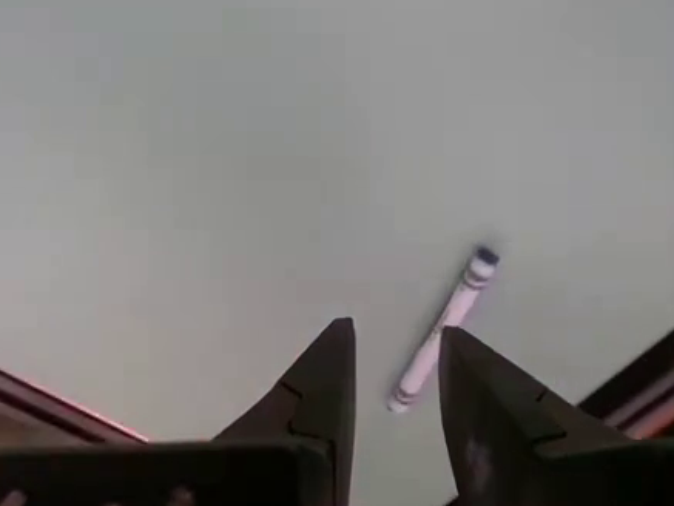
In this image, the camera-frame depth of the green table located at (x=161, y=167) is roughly 6.7 inches.
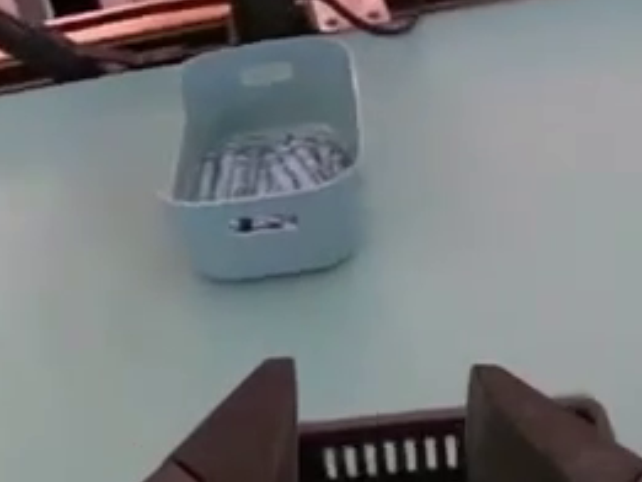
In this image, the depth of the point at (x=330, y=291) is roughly 15.6 inches.
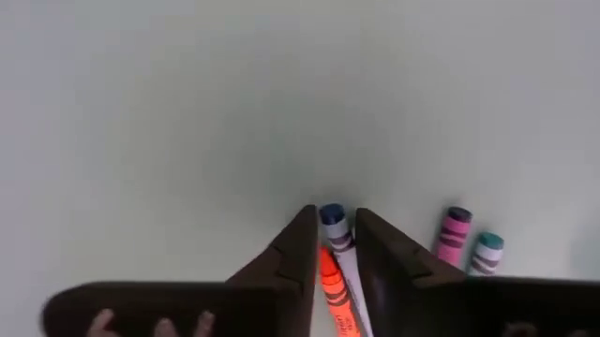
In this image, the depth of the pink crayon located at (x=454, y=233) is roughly 4.8 inches.
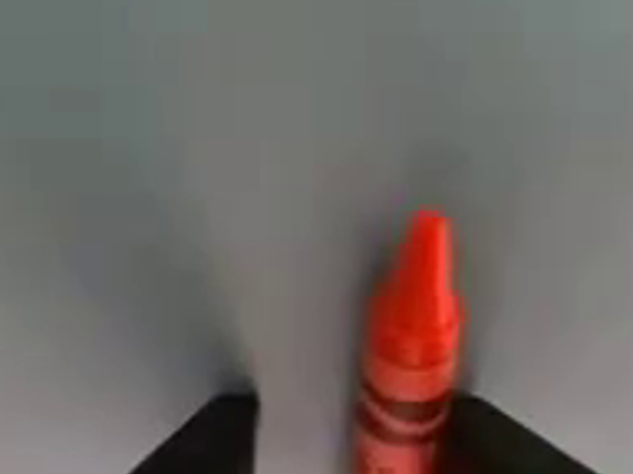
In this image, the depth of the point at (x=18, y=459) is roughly 3.9 inches.
